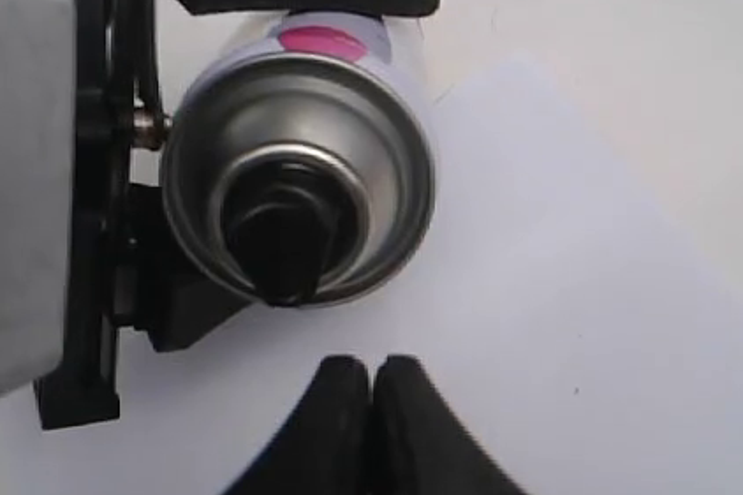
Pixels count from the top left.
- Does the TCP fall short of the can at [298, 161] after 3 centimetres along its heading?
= yes
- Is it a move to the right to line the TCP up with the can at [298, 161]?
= no
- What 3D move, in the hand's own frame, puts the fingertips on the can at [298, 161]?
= left: 1.2 centimetres / up: 2.8 centimetres / forward: 5.3 centimetres
